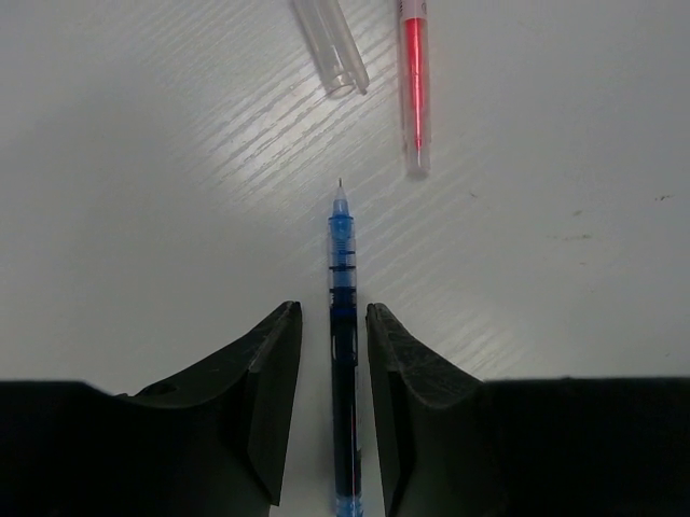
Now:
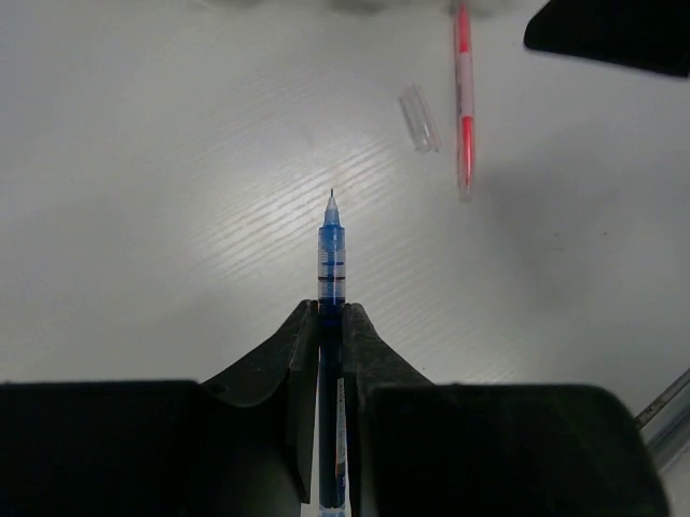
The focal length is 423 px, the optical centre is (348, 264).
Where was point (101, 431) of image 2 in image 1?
on the gripper
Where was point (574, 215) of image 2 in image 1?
[608, 172]
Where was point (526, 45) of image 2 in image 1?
moved
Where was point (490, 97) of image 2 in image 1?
out of view
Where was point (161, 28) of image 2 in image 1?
out of view
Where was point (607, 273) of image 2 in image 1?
[662, 264]
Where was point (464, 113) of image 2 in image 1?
[408, 12]
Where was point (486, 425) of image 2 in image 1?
on the gripper
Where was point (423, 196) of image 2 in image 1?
[343, 178]
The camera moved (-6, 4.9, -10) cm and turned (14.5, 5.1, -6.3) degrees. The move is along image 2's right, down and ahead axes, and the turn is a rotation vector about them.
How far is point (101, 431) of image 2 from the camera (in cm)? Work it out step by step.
In image 1: it moves with the camera, so can't triangulate
Depth ≈ 3.2 cm
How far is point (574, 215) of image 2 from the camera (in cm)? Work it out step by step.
In image 1: (608, 172)
Lens distortion: small
Without the rotation = (608, 172) rotated by (-14.5, -5.1, 6.3) degrees = (558, 307)
Shift in y = 307 - 215 = 92 px
Pixels from centre = 307 - 264 = 43 px
Depth = (focal length · move down - pixels from centre · move ahead) / shift = (423 · 4.9 - 43 · (-10)) / 92 = (2072.7 - (-430)) / 92 = 2502.7 / 92 = 27.2 cm
